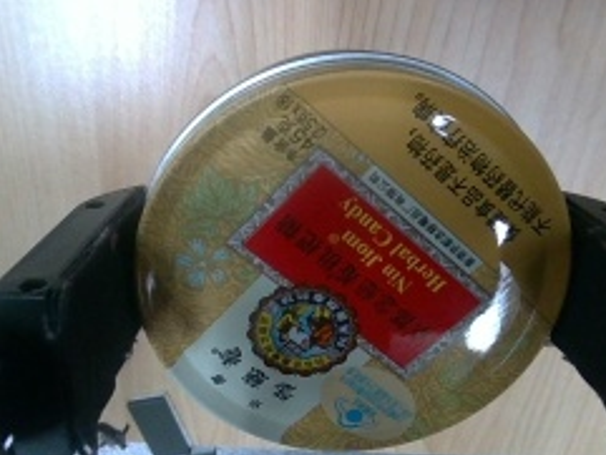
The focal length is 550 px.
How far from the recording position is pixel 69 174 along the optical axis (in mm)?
225

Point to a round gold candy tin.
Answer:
[353, 250]

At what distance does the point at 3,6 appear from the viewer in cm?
19.1

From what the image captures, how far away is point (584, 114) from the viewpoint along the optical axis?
217mm

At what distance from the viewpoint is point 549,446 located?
315 millimetres

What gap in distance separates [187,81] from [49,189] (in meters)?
0.078

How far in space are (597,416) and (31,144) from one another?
0.313 metres

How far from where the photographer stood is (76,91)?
0.681 feet

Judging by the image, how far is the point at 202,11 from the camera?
194mm

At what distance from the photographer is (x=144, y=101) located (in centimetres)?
21.0

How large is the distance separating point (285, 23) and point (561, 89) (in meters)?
0.110

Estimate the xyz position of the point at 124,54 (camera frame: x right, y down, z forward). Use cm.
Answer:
(-6.7, -6.5, 20.1)

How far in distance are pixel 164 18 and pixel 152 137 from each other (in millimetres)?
47

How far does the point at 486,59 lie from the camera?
205 mm

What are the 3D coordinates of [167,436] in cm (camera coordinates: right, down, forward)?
(-7.4, 11.4, 30.3)
